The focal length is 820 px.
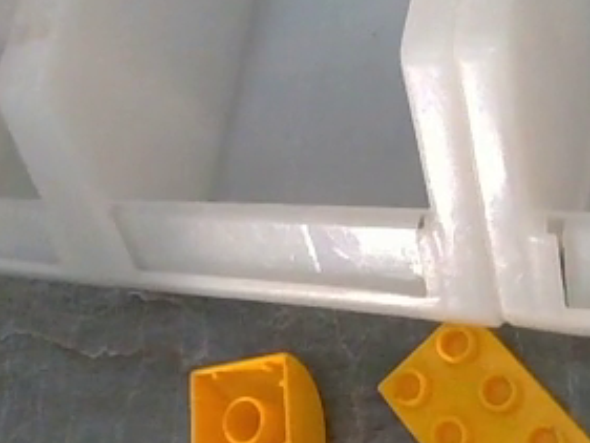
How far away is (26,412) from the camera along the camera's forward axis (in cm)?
28.9

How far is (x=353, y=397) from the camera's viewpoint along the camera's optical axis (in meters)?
0.225

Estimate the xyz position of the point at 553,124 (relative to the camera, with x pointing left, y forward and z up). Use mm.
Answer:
(-53, 170, 20)

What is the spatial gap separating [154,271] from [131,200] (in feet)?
0.075

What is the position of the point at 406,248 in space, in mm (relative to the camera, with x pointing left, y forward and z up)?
(-25, 184, -6)

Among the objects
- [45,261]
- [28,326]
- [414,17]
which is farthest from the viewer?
[28,326]

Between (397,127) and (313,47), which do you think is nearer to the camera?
(397,127)

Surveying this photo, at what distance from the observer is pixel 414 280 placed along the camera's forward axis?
18.7cm

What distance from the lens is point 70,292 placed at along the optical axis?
0.973 feet

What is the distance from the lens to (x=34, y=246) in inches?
10.08

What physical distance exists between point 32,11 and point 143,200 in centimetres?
6.0

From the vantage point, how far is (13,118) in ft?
0.730

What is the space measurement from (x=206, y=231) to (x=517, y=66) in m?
0.095

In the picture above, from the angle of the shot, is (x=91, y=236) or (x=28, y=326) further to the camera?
(x=28, y=326)

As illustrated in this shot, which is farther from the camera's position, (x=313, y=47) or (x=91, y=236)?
(x=313, y=47)

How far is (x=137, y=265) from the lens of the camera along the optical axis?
0.764 feet

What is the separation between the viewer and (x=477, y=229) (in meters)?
0.169

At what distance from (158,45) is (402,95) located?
74 millimetres

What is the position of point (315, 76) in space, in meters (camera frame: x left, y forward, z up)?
(-0.007, 0.265, 0.046)

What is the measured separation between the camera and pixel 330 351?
234mm

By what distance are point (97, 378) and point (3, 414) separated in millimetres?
46

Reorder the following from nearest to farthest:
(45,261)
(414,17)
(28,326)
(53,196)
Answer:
(414,17) → (53,196) → (45,261) → (28,326)

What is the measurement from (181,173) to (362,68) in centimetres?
6.5
